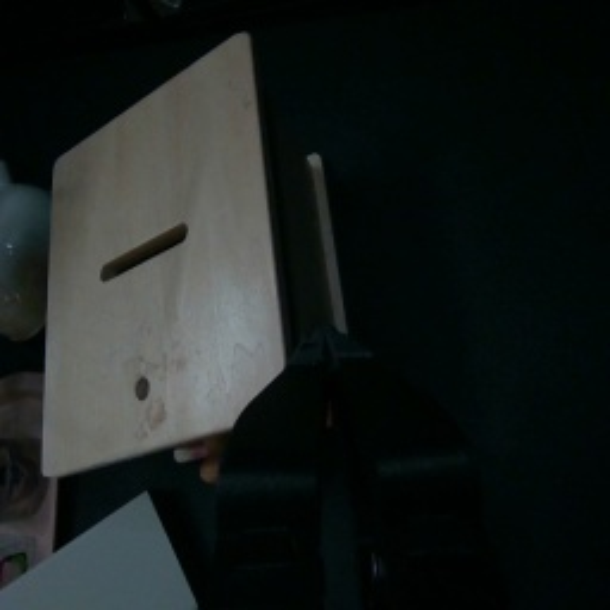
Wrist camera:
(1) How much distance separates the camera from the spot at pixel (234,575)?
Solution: roughly 6.7cm
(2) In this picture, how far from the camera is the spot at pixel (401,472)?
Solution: roughly 7.1cm
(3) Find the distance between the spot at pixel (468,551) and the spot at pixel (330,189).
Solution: roughly 25.4cm
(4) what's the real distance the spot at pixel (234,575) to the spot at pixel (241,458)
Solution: roughly 1.5cm
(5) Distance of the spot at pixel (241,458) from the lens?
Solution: roughly 7.4cm
